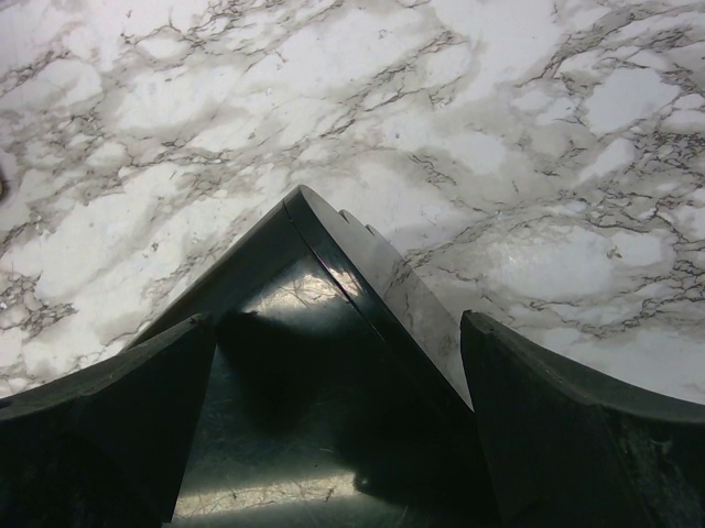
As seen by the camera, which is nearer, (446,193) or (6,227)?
(446,193)

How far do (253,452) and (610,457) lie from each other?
11.9 centimetres

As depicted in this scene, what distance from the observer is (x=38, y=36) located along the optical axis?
0.43 metres

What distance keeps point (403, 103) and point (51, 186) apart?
34.9 cm

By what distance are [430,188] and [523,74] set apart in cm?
10.6

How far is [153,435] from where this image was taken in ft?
0.34

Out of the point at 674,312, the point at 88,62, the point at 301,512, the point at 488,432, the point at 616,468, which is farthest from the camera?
the point at 88,62

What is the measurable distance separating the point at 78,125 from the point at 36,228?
0.356 ft

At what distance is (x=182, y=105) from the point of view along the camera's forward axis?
0.38m

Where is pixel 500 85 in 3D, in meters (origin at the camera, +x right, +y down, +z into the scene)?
(0.106, -0.134, 0.315)

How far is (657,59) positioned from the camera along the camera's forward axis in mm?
290

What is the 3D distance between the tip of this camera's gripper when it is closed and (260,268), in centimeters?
3.4

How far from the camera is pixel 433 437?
5.35 inches

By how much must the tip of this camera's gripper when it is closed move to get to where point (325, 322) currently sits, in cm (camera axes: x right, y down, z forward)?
(-0.4, -0.1, -0.5)

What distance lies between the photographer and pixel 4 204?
43.1cm

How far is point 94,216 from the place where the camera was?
0.40 meters

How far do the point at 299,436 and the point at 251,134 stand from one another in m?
0.28

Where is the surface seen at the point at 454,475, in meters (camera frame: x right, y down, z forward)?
(0.031, 0.065, 0.134)

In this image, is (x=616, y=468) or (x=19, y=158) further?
(x=19, y=158)

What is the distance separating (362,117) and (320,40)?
7.8 centimetres

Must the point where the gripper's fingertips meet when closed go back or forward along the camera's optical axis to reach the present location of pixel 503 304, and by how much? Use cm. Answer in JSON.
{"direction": "forward", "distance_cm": 15.8}

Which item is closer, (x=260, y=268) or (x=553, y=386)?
(x=553, y=386)

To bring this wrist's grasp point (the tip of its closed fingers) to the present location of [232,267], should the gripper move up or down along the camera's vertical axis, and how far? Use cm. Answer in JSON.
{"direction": "up", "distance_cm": 1.9}

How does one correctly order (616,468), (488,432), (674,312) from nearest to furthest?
(616,468) → (488,432) → (674,312)

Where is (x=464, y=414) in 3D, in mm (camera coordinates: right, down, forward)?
(33, 45, 133)

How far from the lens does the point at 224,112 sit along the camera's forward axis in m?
0.37

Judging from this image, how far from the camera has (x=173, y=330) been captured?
125 millimetres
